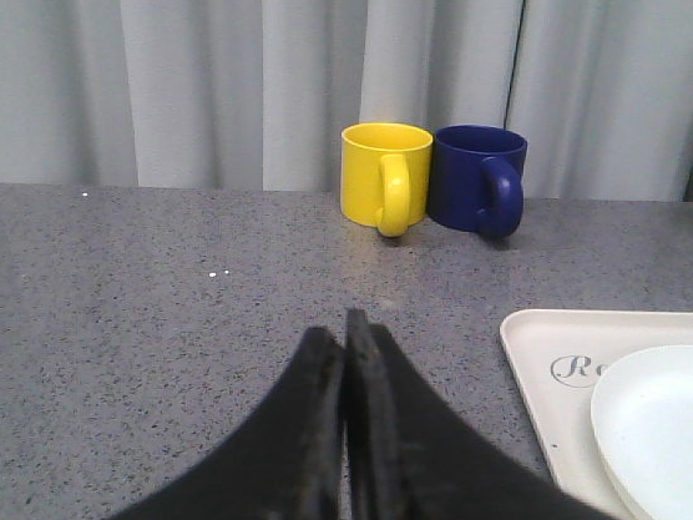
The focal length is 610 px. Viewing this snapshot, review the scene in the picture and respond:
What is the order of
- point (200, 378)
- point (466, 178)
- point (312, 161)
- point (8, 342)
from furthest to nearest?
1. point (312, 161)
2. point (466, 178)
3. point (8, 342)
4. point (200, 378)

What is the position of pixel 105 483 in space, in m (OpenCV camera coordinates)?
(-0.124, 0.114, 0.323)

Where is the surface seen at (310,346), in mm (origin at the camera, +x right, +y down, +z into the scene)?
(-6, 15, 109)

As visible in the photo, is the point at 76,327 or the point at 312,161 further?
the point at 312,161

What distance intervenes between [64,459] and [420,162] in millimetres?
381

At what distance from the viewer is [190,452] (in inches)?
13.43

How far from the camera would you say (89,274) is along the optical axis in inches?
19.84

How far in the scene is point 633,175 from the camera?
0.657 metres

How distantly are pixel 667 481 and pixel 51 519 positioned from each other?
1.019ft

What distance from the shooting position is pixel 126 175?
0.686m

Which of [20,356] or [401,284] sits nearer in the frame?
[20,356]

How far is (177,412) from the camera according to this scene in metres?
0.367

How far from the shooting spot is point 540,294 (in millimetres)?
492

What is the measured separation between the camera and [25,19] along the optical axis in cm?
59.2

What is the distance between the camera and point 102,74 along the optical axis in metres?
0.636

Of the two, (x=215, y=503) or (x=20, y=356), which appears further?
(x=20, y=356)

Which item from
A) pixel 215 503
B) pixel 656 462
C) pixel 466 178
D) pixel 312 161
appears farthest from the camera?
pixel 312 161

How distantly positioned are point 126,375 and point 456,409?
8.20 inches

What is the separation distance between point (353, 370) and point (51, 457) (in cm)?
29.2

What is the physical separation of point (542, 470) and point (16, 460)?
0.281m

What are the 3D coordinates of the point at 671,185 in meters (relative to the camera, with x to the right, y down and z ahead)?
(0.348, -0.080, 0.659)

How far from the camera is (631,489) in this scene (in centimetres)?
32.5

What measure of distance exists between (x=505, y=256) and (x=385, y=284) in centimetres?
12.4
